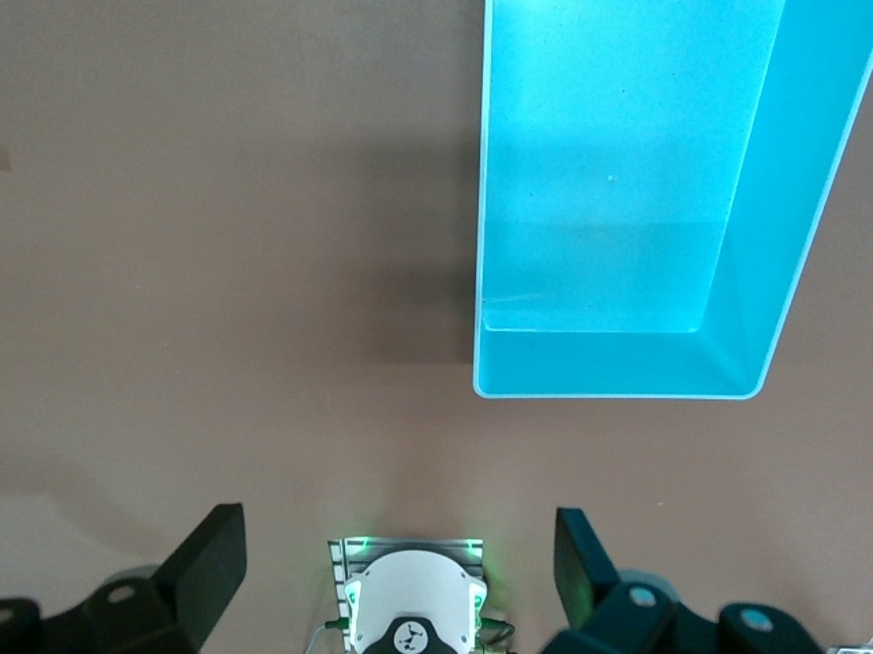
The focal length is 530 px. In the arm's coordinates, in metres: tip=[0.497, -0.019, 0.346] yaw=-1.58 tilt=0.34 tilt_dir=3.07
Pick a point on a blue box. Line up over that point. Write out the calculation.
Blue box: at (664, 136)
Going straight down, the gripper lands at: (430, 225)
Offset right in the picture ≈ 0.199 m
Offset up in the picture ≈ 0.075 m
Picture right, in the arm's axes = (cos(yaw), sin(yaw)) = (cos(-1.58), sin(-1.58)) = (-0.009, -1.000)
Picture up, in the arm's axes = (-sin(yaw), cos(yaw)) = (1.000, -0.009)
Move = offset right * picture right + offset up * picture up = 0.199 * (-0.009, -1.000) + 0.075 * (1.000, -0.009) = (0.073, -0.200) m
New position = tip + move = (0.497, -0.019) + (0.073, -0.200) = (0.570, -0.219) m
Distance to move = sqrt(0.073^2 + (-0.200)^2) = 0.213 m
Lined up before moving (within 0.02 m)? 0.213 >= 0.02, so no
